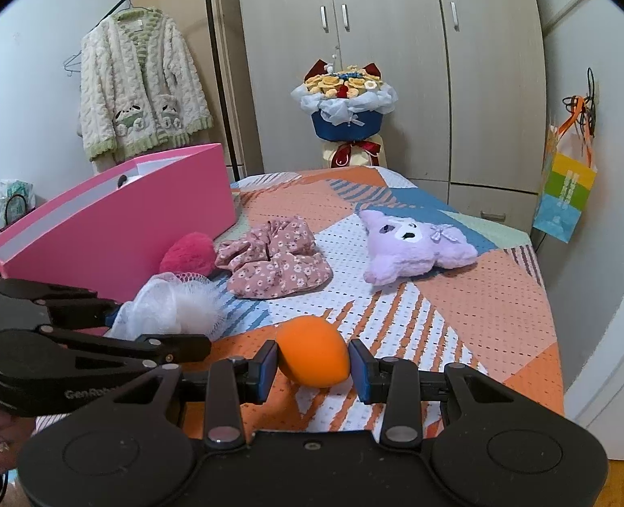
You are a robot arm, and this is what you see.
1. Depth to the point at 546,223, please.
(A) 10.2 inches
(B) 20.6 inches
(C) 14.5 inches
(B)
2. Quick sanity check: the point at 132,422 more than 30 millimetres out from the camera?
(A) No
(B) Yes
(B)
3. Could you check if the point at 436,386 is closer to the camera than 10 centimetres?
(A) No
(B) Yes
(B)
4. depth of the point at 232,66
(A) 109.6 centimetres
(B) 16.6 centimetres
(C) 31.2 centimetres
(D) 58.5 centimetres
(A)
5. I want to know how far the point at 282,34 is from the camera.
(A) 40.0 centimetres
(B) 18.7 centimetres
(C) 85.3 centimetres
(C)
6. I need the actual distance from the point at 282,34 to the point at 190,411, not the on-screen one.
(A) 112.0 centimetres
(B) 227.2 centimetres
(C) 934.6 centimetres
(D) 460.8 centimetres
(A)
